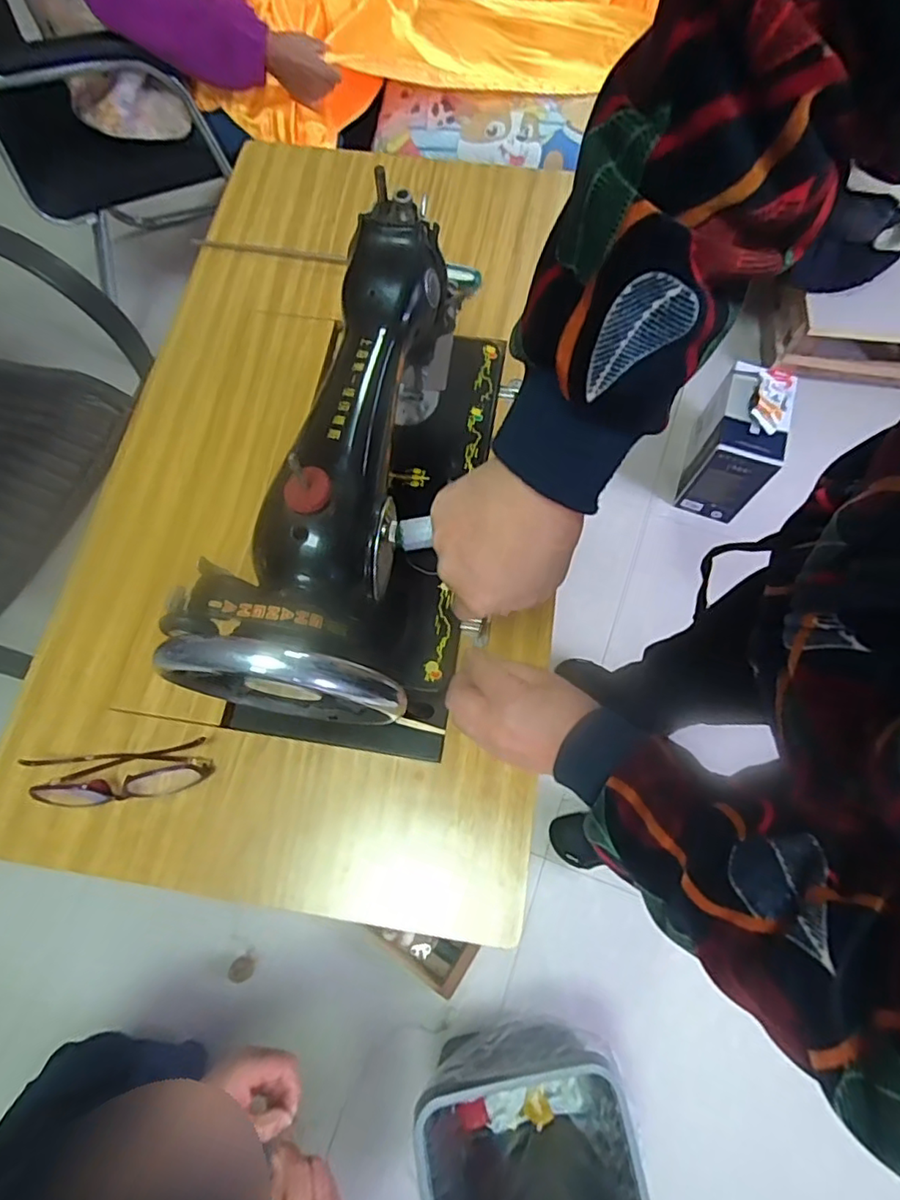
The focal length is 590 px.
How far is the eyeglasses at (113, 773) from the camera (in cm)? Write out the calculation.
Opposite edges: (29, 788), (213, 762)
Physical span ~ 14.2 cm
Apparent span = sqrt((213 - 29)**2 + (788 - 762)**2) = 186 px
Depth = focal length * physical span / apparent span = 590 * 14.2 / 186 = 45.0 cm
